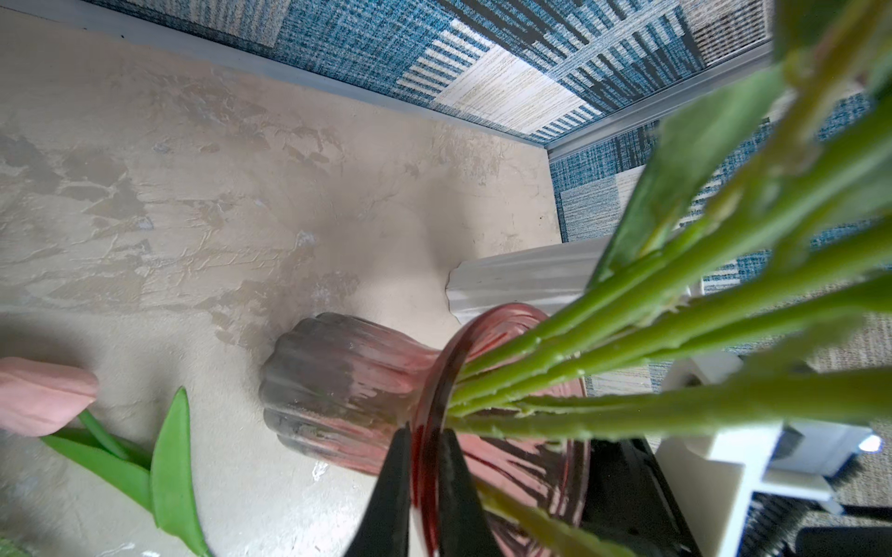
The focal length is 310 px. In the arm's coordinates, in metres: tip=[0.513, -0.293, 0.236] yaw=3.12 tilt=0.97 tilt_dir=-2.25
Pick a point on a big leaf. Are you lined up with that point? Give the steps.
Big leaf: pixel (174, 509)
Spot straight below the gripper: (259, 392)
Offset right in the image ≈ -0.042 m
Offset up in the image ≈ -0.064 m
Image right, in the arm's axes = (cos(yaw), sin(yaw)) = (cos(3.12), sin(3.12)) = (-1.000, 0.022)
Image up, in the arm's axes = (-sin(yaw), cos(yaw)) = (-0.022, -1.000)
Move = offset right × image right + offset up × image up = -0.042 × (-1.000, 0.022) + (-0.064) × (-0.022, -1.000) = (0.043, 0.063) m
Goal = tip + move = (0.513, -0.293) + (0.043, 0.063) = (0.556, -0.230) m
Length of the move = √(0.043² + 0.063²) = 0.076 m
Lined up (within 0.02 m)? 0.076 ≥ 0.02, so no
